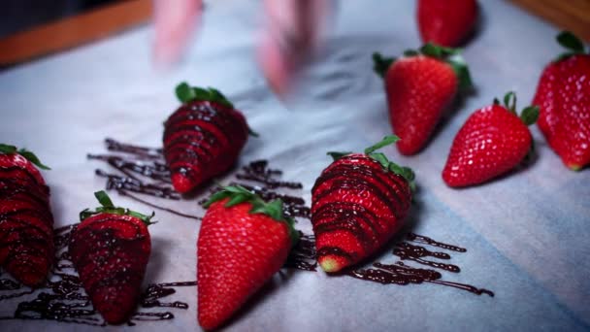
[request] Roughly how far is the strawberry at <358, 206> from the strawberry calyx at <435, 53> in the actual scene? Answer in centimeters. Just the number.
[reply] 10.0
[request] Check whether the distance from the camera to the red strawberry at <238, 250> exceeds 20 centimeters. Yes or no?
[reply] yes
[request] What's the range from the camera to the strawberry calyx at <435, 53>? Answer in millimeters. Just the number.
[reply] 380
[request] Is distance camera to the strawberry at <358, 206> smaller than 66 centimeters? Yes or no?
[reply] yes
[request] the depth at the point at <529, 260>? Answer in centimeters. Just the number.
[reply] 32.5
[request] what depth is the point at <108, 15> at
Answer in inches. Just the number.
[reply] 18.7
